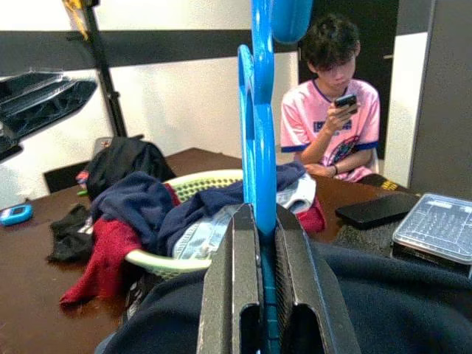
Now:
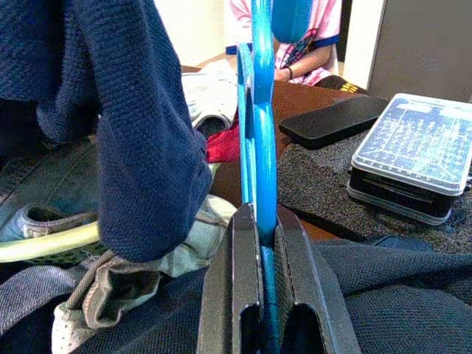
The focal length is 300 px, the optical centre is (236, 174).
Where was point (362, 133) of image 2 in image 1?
[400, 220]
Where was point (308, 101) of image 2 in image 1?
[356, 195]
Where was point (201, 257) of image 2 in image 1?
hidden
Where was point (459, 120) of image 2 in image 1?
out of view
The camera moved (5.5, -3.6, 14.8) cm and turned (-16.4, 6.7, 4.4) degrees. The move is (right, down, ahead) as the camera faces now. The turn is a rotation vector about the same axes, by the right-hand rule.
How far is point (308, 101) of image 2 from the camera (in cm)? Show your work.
Same point in image 1: (356, 195)
Lens distortion: small
With the camera's turn undone = (356, 195) rotated by (16.4, -6.7, -4.4) degrees = (317, 101)
Shift in x = 317 − 308 = 9 px, too small to triangulate
Depth ≈ 48.8 cm
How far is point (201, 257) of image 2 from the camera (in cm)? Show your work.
Same point in image 1: hidden, so can't triangulate
Depth ≈ 17.8 cm
